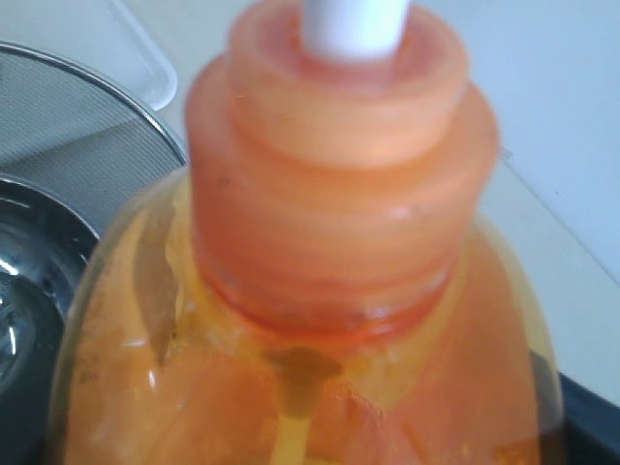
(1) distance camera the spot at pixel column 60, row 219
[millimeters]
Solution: Estimated at 207 millimeters.
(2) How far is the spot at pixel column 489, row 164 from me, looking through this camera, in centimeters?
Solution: It's 41.7 centimeters away.
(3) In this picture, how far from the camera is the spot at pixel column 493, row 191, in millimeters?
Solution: 410 millimeters or so.
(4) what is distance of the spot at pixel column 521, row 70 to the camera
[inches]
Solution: It's roughly 15.0 inches from the lens.
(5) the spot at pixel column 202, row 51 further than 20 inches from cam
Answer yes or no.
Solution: No
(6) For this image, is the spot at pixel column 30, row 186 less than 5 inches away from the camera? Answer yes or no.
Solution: No
